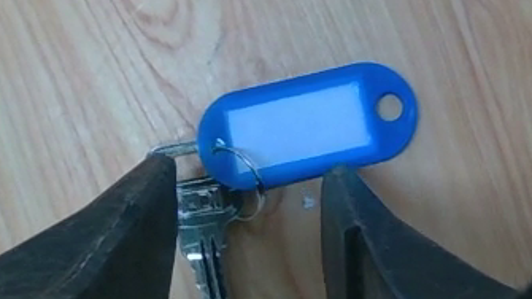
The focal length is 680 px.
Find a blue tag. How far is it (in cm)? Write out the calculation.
Pixel: (292, 128)
Edge pixels: (198, 151), (415, 102)
Size in the image = √((415 - 198)² + (151 - 102)²) = 222 px
Physical size ≈ 5.0 cm
Distance = focal length · physical size / size in the image = 680 · 5.0 / 222 = 15.3 cm
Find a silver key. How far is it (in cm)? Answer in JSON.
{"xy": [208, 202], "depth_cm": 15.6}
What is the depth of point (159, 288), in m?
0.129
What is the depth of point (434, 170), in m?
0.149
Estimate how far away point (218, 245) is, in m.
0.156
